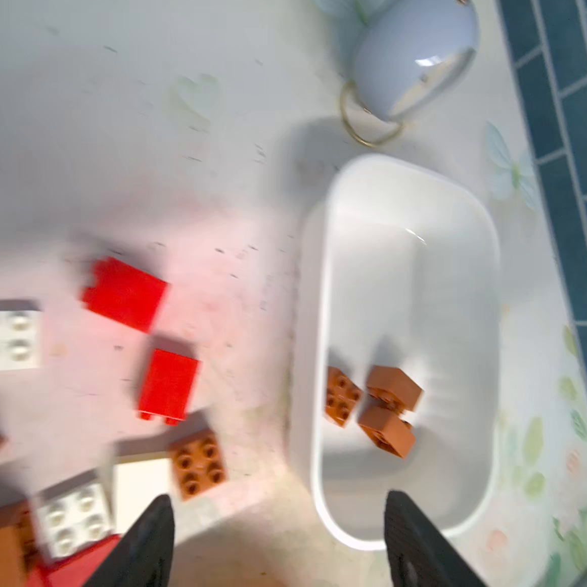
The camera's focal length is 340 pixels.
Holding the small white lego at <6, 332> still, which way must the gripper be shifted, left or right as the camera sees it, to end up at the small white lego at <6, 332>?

left

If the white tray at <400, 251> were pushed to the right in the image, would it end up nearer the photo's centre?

no

